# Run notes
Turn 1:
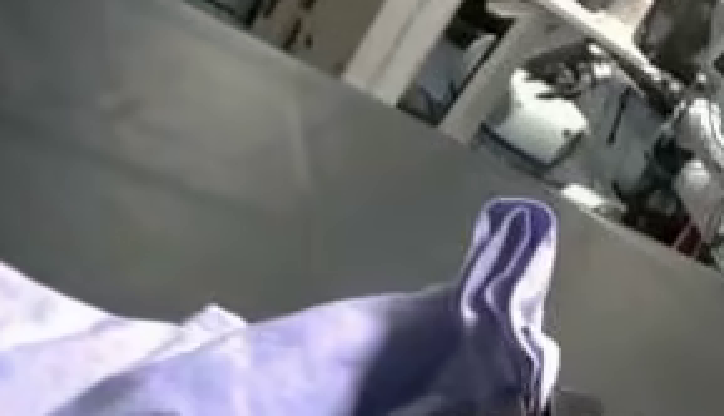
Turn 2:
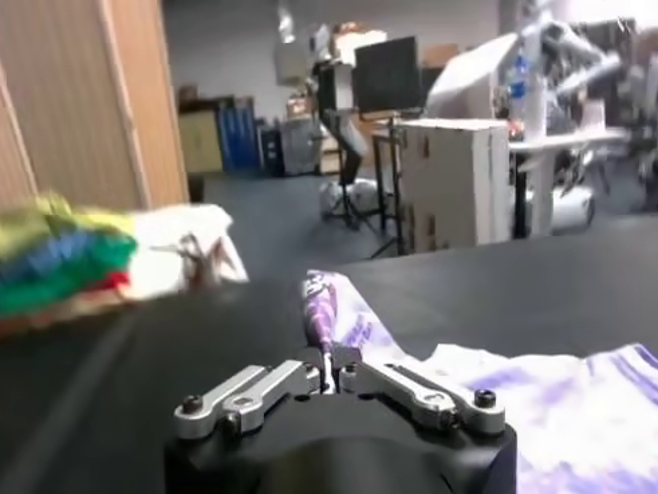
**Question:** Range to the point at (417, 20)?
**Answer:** 6.97m

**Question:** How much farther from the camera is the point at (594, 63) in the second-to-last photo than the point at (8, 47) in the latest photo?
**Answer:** 0.52m

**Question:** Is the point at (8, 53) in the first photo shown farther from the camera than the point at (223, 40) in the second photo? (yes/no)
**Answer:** no

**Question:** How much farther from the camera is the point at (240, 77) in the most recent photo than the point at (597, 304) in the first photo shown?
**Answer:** 6.98m

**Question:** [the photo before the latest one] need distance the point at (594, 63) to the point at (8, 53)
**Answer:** 2.05m

